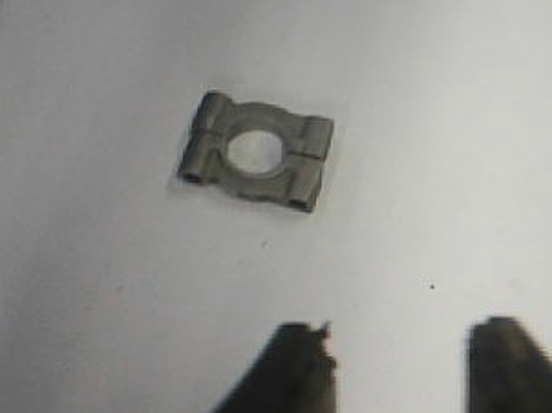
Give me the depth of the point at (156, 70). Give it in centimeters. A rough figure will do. about 38 cm
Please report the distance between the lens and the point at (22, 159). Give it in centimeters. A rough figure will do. about 36 cm
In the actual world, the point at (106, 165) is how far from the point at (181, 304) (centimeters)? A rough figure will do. about 7 cm
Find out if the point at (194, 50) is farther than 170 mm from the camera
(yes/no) yes
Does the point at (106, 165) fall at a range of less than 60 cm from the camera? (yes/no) yes
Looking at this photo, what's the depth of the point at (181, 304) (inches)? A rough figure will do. about 13 in
